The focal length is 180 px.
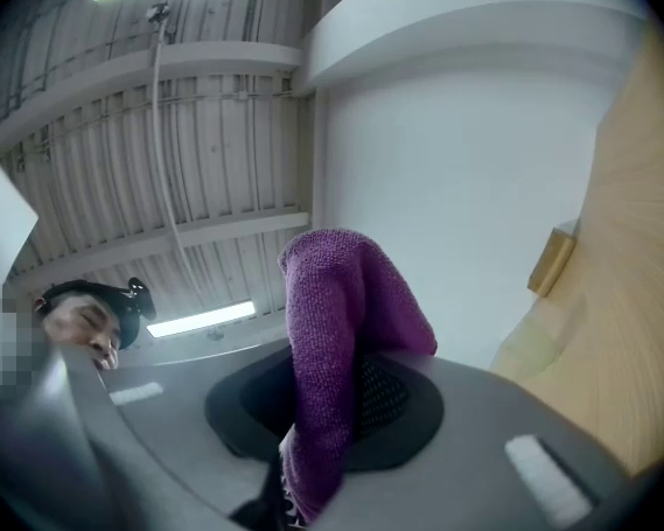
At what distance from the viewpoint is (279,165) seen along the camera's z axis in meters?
1.568

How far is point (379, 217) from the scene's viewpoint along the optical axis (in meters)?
1.120

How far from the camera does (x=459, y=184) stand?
639 mm

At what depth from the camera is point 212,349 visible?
2116mm

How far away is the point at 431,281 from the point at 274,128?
1.828 metres

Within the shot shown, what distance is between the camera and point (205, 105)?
0.939 metres

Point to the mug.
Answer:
(538, 334)

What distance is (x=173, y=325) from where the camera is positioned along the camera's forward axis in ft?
4.228

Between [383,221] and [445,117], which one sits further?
[383,221]

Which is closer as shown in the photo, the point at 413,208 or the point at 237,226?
the point at 413,208

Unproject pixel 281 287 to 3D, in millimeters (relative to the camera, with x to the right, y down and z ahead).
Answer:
(-701, 316, 2415)

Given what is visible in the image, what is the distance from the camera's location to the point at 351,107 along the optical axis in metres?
0.968

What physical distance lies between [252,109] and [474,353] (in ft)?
7.983

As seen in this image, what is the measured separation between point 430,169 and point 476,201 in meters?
0.272

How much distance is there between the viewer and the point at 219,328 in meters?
2.254

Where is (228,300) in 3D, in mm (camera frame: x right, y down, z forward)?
(-1335, 471, 2075)

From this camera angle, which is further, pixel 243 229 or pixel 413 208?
pixel 243 229

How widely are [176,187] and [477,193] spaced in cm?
214.7
